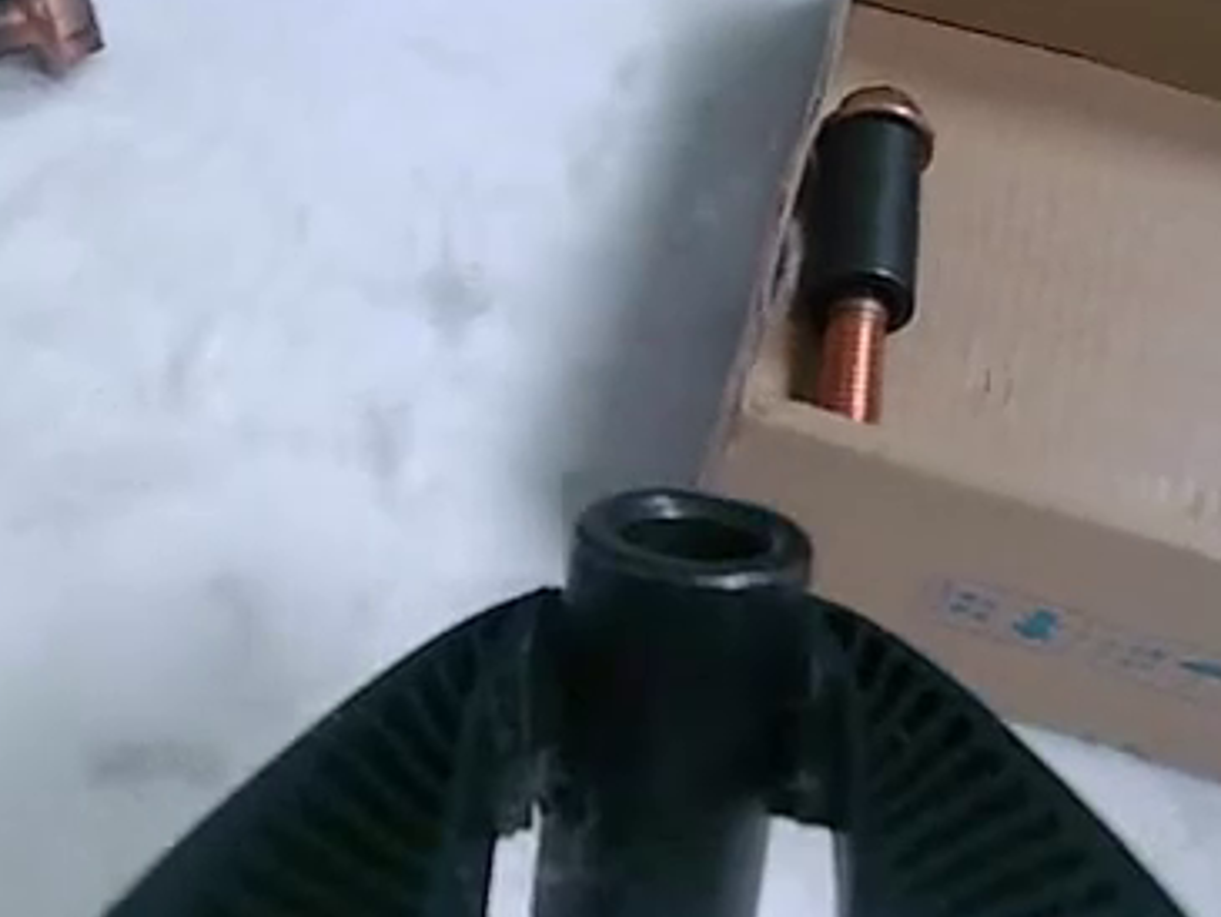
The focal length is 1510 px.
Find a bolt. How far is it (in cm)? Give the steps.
Position in the image: (874, 142)
Edge pixels: (808, 247), (915, 259)
Size in pixels = √((915 - 808)² + (259 - 247)²) = 108 px
Actual size ≈ 1.6 cm
Depth = focal length · actual size / size in pixels = 1510 · 1.6 / 108 = 22.4 cm
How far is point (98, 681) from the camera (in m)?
0.18
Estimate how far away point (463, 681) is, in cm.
11.9
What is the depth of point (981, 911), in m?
0.09
